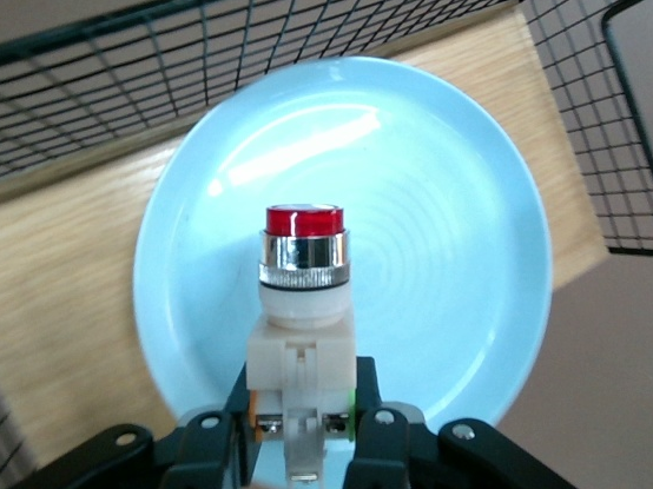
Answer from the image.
the plate seen at [373, 137] → the red button seen at [299, 219] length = 3.6 in
range to the red button = 4.9 in
the red button overall length = 0.8 in
